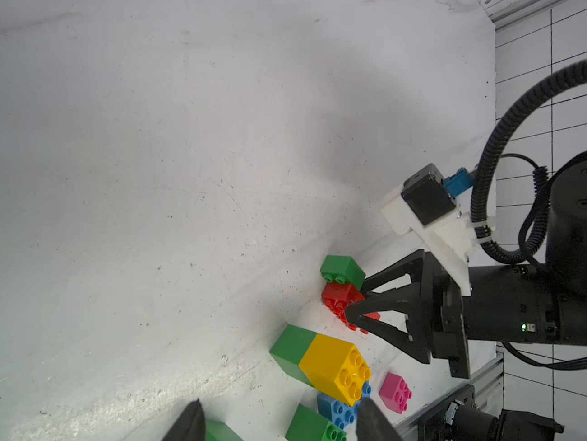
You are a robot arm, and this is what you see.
What's the length of the vector from the surface at 51,81 to the surface at 147,422? Roughly is fine. -> 8 inches
Report the depth value at the surface at 228,181. Roughly is fine. -> 10 inches
Which is more close to camera, the surface at 522,438 or the surface at 51,81? -> the surface at 51,81
What's the additional depth of the surface at 252,45 compared with the surface at 28,343? Roughly is fine. -> 5 inches
Tell me the distance from the viewpoint to the surface at 80,0. Roughly is fine. -> 7 inches
